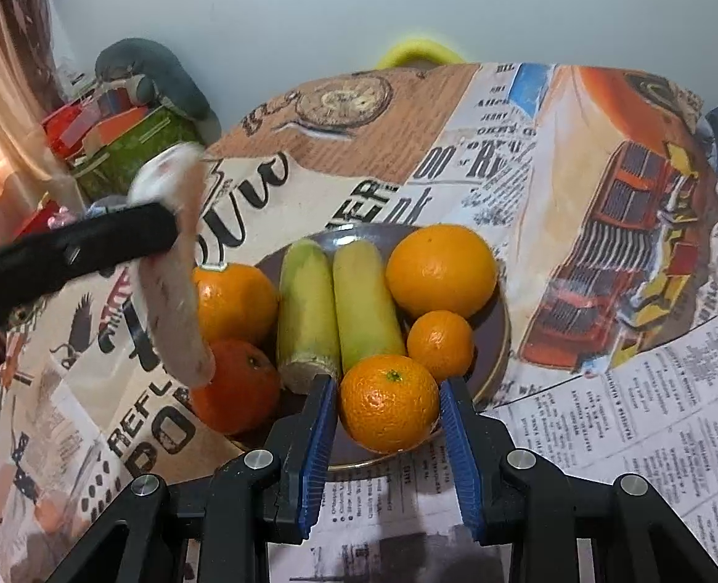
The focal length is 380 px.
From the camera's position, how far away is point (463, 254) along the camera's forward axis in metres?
0.20

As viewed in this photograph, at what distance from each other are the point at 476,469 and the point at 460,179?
0.969 ft

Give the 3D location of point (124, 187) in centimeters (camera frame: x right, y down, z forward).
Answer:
(-92.2, -40.3, 124.7)

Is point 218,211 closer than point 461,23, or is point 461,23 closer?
point 218,211

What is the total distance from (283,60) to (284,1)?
23.3cm

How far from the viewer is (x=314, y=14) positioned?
1.04m

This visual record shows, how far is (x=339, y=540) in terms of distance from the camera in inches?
6.01

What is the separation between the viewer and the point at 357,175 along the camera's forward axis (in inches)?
14.97

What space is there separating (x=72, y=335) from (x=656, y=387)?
49.0 centimetres

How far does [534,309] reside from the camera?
8.34 inches

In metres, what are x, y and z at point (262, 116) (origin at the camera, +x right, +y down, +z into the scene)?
(-0.142, -0.252, 0.498)

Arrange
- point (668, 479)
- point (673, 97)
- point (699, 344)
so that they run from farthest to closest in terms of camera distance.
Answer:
point (673, 97)
point (699, 344)
point (668, 479)

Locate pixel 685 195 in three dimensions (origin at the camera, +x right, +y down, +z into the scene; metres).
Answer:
(0.283, -0.087, 0.235)

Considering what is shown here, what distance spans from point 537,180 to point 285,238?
0.23m

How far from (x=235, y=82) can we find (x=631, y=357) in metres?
1.57

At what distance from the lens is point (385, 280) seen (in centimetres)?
22.8

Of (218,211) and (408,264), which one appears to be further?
(218,211)

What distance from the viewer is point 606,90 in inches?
12.82

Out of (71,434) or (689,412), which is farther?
(71,434)

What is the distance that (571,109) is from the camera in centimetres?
32.5

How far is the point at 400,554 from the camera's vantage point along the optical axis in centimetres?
14.2

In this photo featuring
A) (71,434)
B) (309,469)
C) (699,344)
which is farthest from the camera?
(71,434)

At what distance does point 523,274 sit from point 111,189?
1568 millimetres
